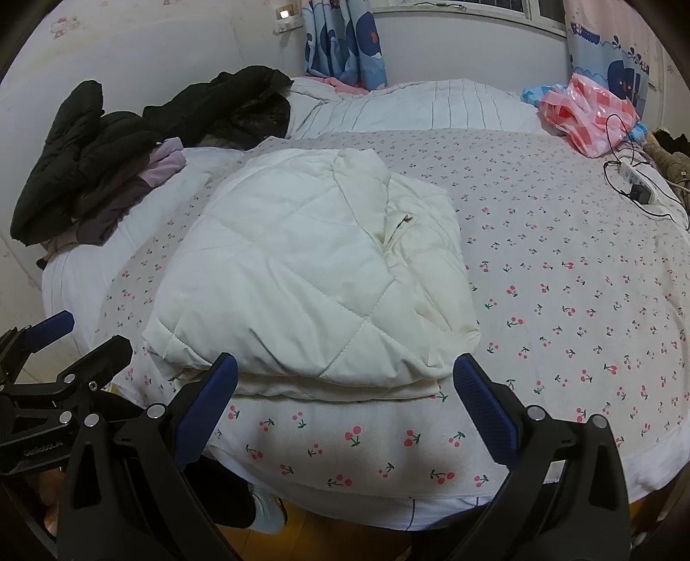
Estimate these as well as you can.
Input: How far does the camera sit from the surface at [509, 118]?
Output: That's 58.2 cm.
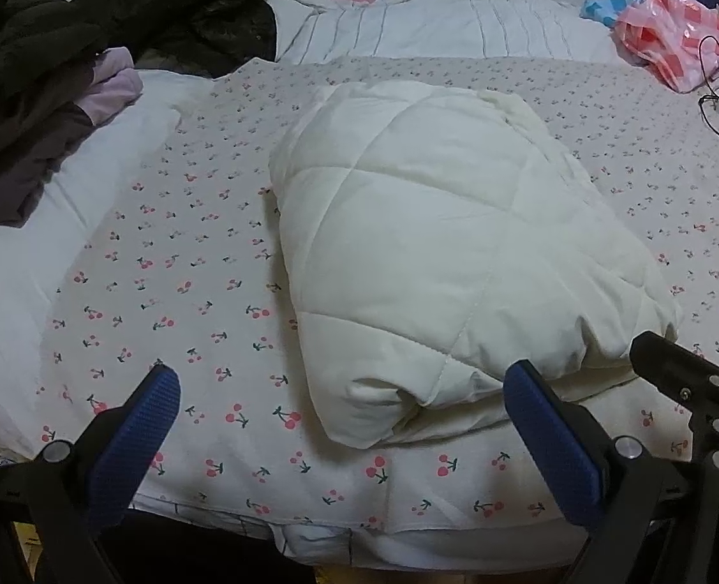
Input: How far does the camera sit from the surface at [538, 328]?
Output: That's 16.7 cm.
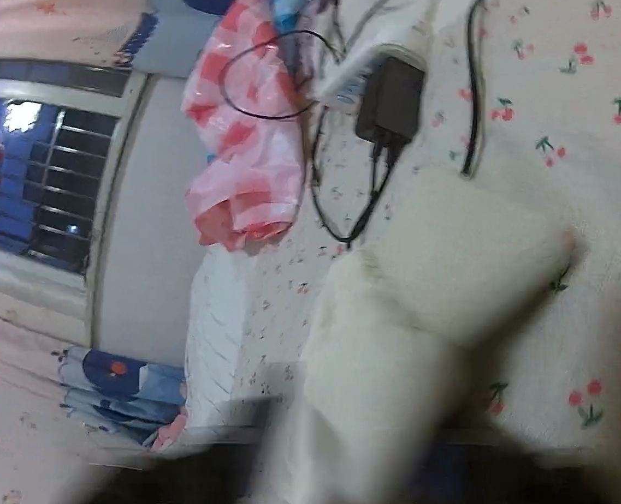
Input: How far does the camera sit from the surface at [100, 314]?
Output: That's 95.1 cm.
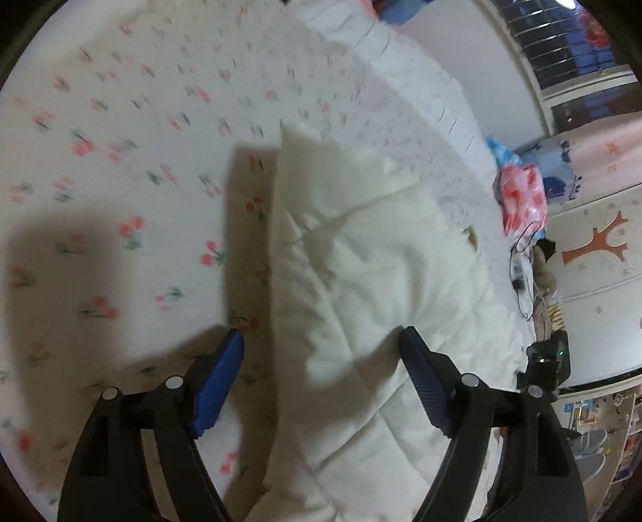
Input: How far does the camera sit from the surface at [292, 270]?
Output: That's 11.2 cm.
